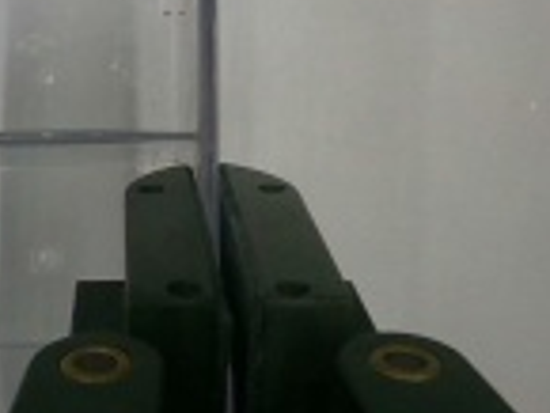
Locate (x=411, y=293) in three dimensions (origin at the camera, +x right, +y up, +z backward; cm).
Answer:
(3.3, -2.2, -21.4)

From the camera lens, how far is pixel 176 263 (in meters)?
0.088

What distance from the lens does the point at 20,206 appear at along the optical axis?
7.49 inches

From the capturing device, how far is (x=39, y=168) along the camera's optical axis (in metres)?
0.193

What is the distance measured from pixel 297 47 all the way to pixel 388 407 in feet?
0.521

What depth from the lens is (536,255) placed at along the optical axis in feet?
0.711

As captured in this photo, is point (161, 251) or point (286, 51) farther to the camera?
point (286, 51)

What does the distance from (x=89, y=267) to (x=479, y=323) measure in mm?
99

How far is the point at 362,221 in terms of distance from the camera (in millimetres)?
214

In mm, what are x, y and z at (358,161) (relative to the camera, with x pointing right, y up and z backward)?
(20, 11, -215)

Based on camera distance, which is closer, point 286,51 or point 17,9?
point 17,9

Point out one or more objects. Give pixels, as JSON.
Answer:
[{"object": "thin transparent wall", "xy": [210, 77]}]

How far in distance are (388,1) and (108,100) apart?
7.6 centimetres

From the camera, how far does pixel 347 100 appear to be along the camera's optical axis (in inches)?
8.51

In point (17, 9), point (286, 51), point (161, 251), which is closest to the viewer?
point (161, 251)

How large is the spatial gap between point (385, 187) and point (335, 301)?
13.7cm

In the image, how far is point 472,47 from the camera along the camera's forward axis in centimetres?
21.9

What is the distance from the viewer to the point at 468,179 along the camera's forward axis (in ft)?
0.712
